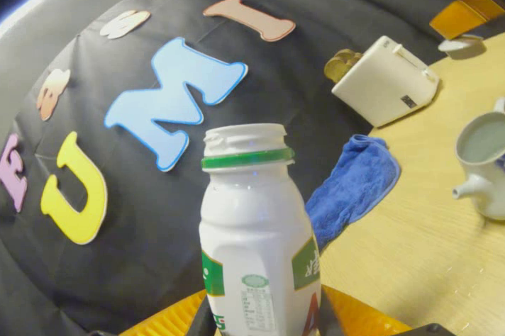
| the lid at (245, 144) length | 1.2 inches. |
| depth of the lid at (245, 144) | 3.3 inches. |
